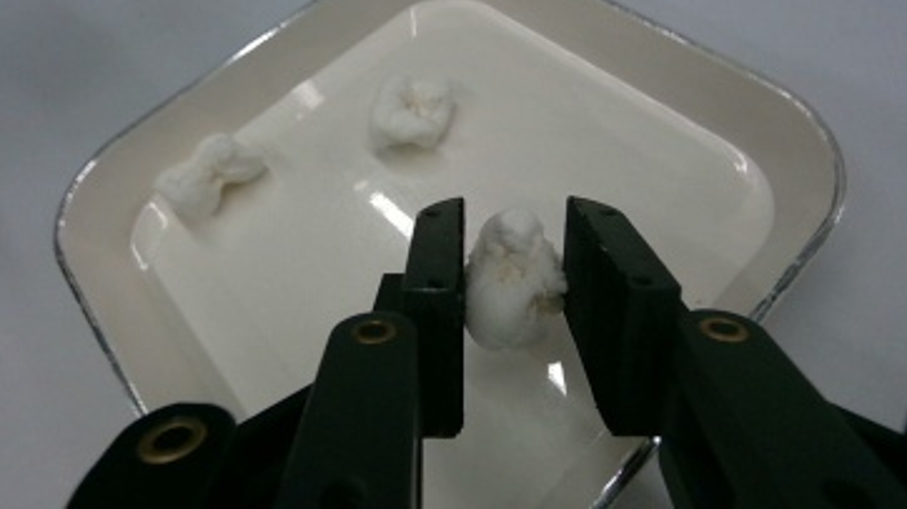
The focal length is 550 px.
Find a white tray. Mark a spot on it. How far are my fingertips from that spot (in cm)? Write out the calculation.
Where the fingertips would meet: at (513, 239), depth ≈ 11.2 cm
White tray: at (610, 114), depth ≈ 15.1 cm
Ahead = object depth − fingertip depth = 15.1 − 11.2 = 3.9 cm
Right of the fingertips ≈ 3.0 cm
Down from the fingertips ≈ -3.2 cm
Straight-line distance = √(ahead² + right² + down²) = √(3.9² + 3.0² + (-3.2)²) = 5.9 cm
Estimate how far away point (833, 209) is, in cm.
10.8
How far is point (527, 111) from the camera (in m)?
0.155
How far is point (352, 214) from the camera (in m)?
0.145
